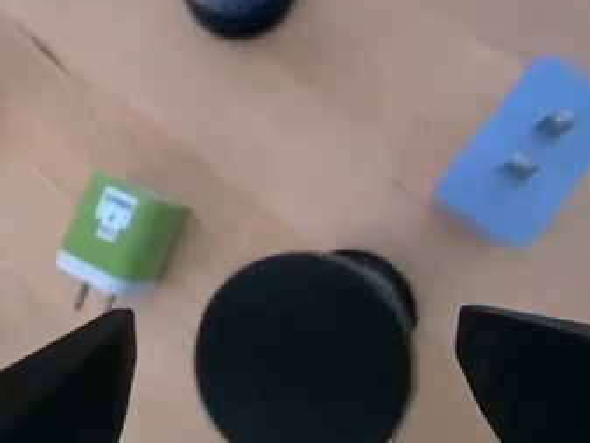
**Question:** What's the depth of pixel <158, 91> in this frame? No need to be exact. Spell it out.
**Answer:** Twenty-three centimetres.

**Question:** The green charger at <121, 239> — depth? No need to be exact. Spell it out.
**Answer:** Twenty centimetres.

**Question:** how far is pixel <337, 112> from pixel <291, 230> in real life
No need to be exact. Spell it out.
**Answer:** Five centimetres.

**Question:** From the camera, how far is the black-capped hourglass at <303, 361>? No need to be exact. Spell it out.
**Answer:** Eleven centimetres.

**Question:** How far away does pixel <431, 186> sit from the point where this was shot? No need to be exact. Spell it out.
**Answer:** Twenty-one centimetres.

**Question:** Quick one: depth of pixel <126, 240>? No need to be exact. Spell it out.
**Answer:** Twenty centimetres.

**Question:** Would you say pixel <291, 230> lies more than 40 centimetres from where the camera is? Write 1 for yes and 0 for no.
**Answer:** 0

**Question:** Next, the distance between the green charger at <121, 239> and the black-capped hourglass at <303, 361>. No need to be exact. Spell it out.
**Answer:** Eleven centimetres.

